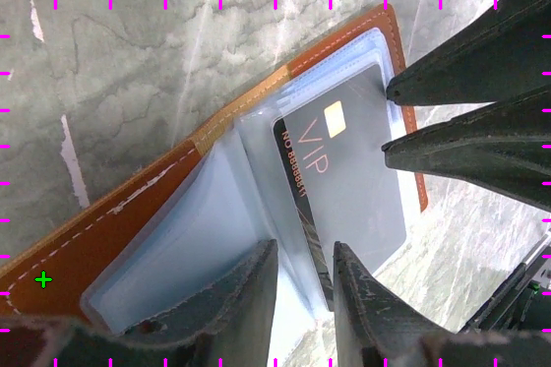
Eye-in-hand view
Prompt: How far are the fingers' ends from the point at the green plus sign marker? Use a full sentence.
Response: The point at the green plus sign marker is located 78 millimetres from the end effector's fingertips.

